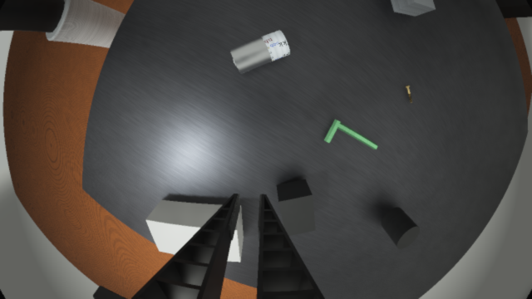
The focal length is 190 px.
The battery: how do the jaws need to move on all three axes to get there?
right by 0.2 inches, up by 4.1 inches, forward by 2.4 inches
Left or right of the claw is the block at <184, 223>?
left
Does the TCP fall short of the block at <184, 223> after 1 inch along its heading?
yes
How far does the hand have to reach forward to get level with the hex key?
3.4 inches
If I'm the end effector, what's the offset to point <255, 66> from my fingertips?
right by 0.0 inches, up by 3.7 inches, forward by 2.8 inches
